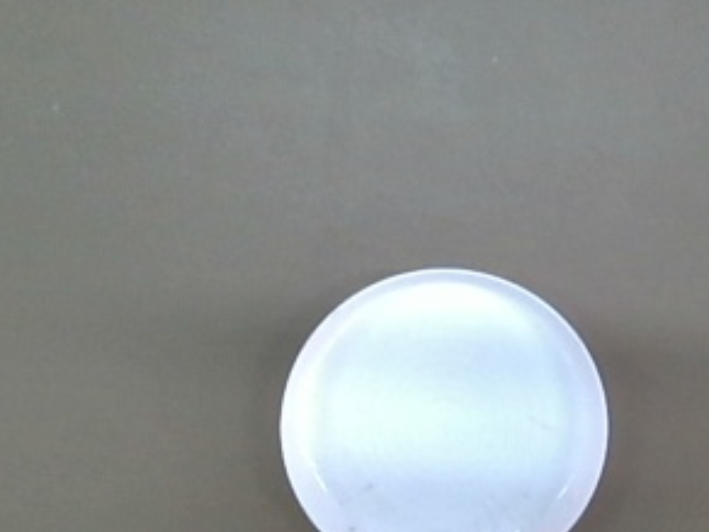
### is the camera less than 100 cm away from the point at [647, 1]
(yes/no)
yes

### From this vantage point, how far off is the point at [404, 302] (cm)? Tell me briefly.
In camera coordinates, the point at [404, 302] has a depth of 53.3 cm.

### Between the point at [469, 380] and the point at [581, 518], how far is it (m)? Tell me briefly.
As the crow flies, the point at [581, 518] to the point at [469, 380] is 0.108 m.

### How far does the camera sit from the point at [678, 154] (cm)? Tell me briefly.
The estimated depth of the point at [678, 154] from the camera is 51.7 cm.

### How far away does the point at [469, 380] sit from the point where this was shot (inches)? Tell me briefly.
The point at [469, 380] is at a depth of 21.1 in.

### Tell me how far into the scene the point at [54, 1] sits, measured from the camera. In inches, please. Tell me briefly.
The point at [54, 1] lies at roughly 21.5 in from the camera.

